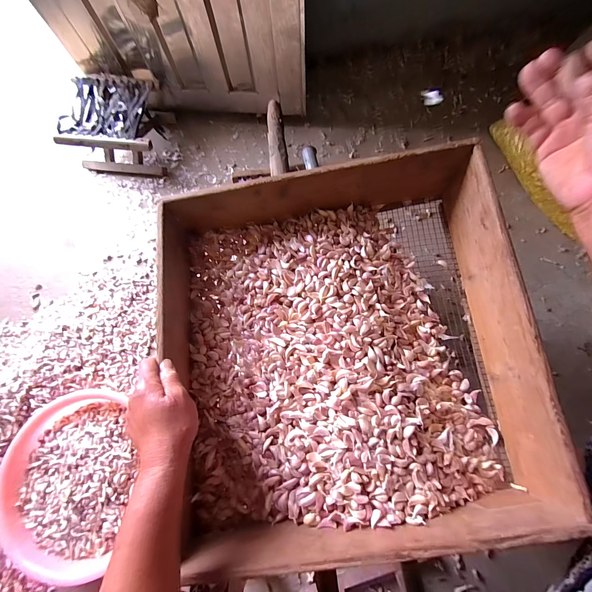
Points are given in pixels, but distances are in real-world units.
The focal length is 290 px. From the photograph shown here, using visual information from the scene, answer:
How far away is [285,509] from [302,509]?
27 mm

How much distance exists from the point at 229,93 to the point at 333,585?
1.172 meters

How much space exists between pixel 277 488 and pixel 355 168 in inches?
18.68

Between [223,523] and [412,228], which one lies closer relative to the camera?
[223,523]

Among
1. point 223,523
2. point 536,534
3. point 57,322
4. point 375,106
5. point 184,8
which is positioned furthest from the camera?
point 375,106

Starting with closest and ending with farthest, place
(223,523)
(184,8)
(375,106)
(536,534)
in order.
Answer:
(536,534) < (223,523) < (184,8) < (375,106)

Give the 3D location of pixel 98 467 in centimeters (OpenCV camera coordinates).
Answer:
(-43.1, 37.3, 63.2)

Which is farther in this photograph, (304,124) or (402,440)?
(304,124)

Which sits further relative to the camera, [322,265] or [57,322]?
[57,322]

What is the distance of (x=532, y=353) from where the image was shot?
0.359 meters

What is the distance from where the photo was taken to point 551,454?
34.7 cm

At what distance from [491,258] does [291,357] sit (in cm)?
32.0

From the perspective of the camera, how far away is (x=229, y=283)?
0.506 m

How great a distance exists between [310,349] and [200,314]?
0.191 m

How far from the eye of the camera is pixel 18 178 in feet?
3.357

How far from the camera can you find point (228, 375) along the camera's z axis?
0.463 meters

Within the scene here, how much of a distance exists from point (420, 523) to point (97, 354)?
815mm

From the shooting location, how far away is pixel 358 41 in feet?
3.225

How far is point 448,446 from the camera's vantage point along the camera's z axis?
1.314ft

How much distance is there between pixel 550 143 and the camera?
0.958ft

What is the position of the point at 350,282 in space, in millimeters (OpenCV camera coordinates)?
(86, -20, 452)

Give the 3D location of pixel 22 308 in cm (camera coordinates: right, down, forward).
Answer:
(-78.9, 3.6, 83.7)

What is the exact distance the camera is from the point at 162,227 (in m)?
0.431
